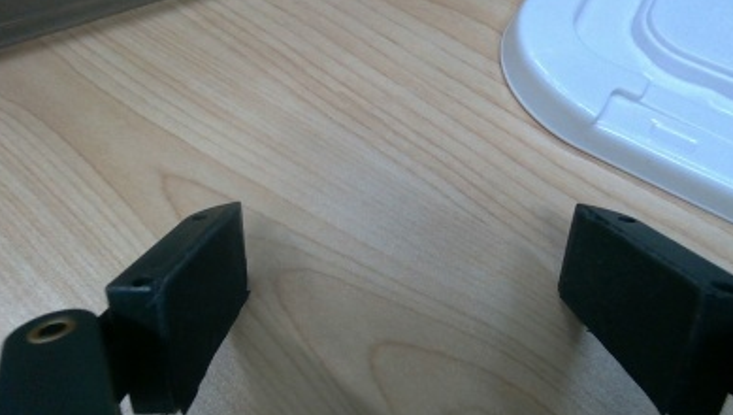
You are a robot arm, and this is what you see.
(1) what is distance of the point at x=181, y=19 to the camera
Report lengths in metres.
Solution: It's about 0.149 m away.
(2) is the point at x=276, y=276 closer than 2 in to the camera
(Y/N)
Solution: N
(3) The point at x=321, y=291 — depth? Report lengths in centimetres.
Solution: It's 10.1 cm away.
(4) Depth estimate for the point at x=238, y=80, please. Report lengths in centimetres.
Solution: I'd estimate 13.5 cm.
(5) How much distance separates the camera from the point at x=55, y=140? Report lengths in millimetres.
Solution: It's about 124 mm away.
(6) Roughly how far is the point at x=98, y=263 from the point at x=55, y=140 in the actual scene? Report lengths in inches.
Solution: Close to 1.9 in.
